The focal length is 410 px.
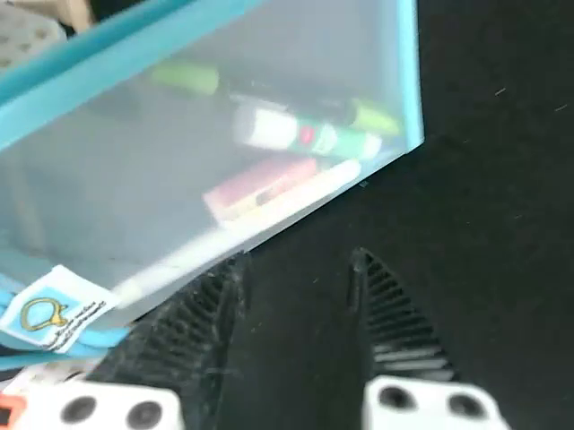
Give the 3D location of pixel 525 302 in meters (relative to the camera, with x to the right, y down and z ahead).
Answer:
(0.167, 0.064, 0.281)

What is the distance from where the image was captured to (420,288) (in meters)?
0.260

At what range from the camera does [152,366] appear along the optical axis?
8.8 cm

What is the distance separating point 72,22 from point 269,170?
12.8cm

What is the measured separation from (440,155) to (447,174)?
1.3 cm

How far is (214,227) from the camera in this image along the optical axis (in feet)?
0.746

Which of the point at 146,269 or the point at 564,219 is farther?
the point at 564,219

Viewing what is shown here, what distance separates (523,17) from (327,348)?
0.255 metres

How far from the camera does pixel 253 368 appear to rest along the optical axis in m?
0.235

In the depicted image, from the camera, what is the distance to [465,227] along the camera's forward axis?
0.265 m

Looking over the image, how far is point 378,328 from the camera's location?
3.75 inches

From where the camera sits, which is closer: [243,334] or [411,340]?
[411,340]

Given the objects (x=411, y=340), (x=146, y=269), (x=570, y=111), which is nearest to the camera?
(x=411, y=340)

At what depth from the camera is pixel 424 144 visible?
0.258 metres

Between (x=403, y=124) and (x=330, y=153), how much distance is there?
4.8 centimetres

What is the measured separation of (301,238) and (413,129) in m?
0.094

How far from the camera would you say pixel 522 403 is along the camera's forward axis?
283mm

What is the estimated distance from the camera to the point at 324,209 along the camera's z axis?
0.243 metres

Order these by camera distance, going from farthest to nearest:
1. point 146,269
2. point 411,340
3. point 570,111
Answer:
point 570,111, point 146,269, point 411,340

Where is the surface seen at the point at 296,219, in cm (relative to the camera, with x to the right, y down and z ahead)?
(0.9, 0.6, 23.8)

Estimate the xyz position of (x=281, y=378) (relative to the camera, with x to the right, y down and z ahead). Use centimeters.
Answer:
(0.0, 9.9, 24.0)

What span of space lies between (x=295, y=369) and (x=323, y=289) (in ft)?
0.163

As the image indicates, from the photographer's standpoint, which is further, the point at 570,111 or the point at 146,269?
the point at 570,111
